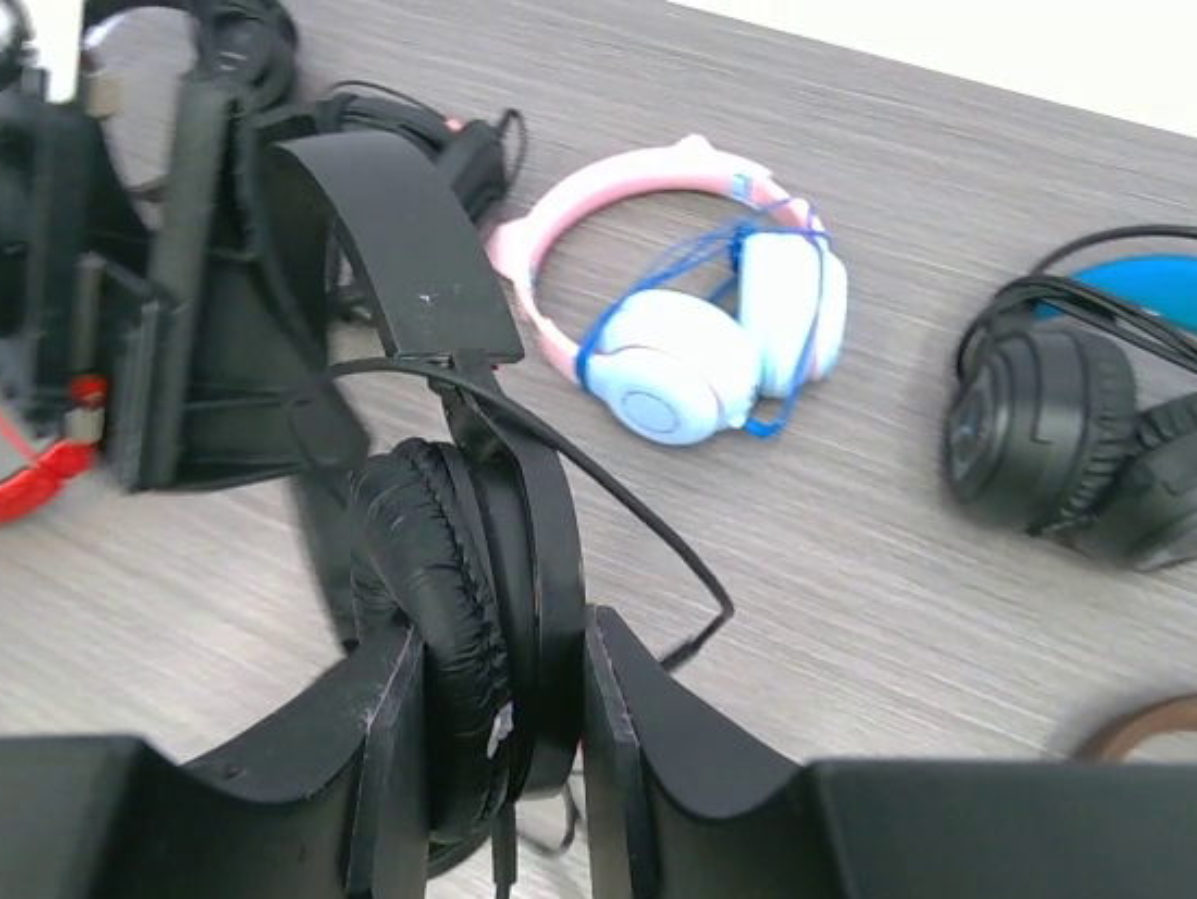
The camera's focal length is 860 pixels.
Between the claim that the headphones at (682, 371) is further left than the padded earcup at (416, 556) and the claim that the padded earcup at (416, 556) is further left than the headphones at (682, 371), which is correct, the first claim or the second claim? the second claim
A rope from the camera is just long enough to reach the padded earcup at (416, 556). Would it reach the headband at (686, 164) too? no
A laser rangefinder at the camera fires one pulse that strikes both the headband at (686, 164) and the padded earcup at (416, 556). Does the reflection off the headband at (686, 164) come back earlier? no
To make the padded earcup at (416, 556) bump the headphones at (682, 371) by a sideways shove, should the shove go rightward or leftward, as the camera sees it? rightward
